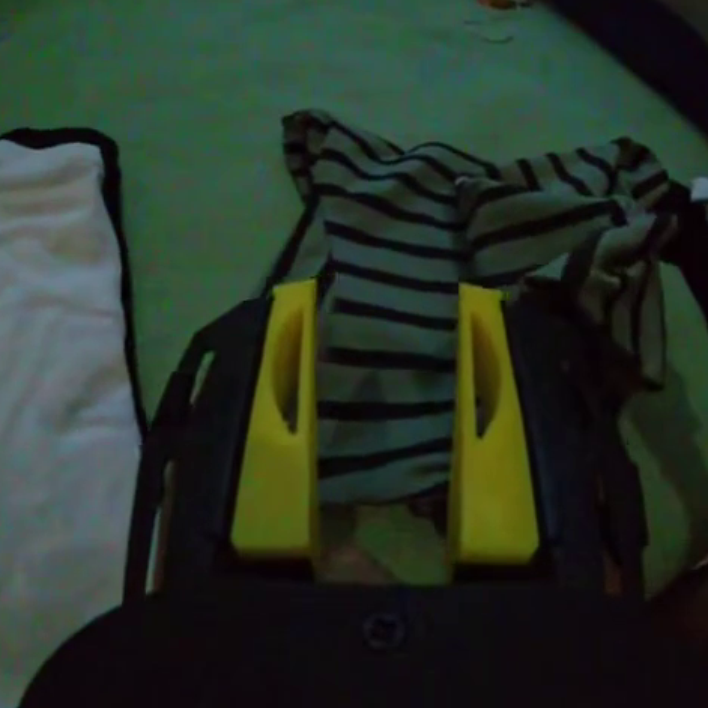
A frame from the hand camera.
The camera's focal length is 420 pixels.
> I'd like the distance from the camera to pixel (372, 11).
~826 mm
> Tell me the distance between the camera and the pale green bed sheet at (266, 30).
~672 mm
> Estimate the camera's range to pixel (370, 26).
~775 mm
